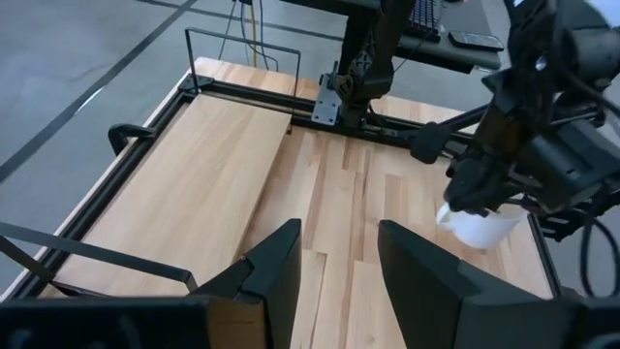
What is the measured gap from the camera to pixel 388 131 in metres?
0.665

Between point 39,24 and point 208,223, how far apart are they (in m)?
2.875

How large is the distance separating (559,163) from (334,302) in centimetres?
31.6

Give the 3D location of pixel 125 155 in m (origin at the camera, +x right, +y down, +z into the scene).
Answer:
(-0.329, -0.039, 0.548)

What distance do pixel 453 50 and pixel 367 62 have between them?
18.15 inches

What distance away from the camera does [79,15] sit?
2451 millimetres

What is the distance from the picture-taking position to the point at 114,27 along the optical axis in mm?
2404

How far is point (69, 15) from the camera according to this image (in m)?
2.431

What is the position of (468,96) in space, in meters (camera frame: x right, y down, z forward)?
(1.160, -0.603, 2.322)

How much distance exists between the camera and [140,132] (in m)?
0.566

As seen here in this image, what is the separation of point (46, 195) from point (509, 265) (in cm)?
179.4

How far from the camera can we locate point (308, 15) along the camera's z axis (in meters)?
2.975

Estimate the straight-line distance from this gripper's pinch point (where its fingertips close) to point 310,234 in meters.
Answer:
0.408

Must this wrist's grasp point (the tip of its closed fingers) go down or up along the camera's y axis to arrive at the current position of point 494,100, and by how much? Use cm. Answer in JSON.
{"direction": "up", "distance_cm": 10.0}

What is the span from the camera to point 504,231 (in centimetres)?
47.7

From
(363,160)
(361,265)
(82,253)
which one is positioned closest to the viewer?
(82,253)

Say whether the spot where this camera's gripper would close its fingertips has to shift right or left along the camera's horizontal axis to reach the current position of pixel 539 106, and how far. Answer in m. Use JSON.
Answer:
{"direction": "right", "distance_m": 0.195}

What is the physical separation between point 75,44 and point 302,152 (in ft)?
8.045

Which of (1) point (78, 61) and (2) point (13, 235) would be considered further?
(1) point (78, 61)

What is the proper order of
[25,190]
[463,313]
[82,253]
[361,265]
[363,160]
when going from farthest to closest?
[25,190], [363,160], [361,265], [82,253], [463,313]

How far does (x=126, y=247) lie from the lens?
1.351 ft

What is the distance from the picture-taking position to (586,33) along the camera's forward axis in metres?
0.260

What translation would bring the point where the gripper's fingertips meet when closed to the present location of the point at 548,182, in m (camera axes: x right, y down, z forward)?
(0.210, -0.014, 0.180)

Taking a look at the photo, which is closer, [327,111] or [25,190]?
[327,111]

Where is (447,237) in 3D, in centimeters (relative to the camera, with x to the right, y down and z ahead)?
(23.2, 10.2, 53.8)

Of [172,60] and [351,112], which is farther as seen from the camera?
[172,60]

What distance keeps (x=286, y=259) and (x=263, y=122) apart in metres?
0.549
